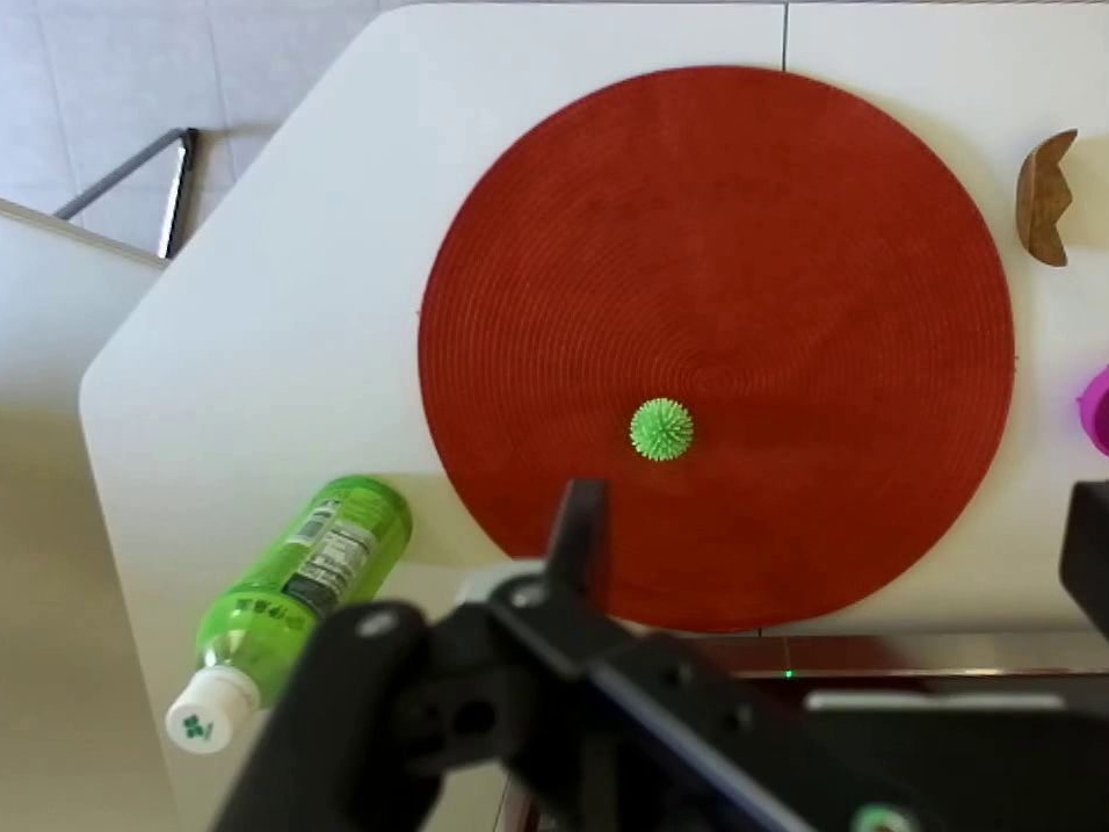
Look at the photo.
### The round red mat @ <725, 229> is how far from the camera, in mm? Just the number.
509

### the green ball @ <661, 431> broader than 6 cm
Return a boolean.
False

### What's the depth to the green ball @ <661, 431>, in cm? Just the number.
51.4

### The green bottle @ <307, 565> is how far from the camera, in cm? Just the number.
46.4

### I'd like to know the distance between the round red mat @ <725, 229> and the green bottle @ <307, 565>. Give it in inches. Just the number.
12.0

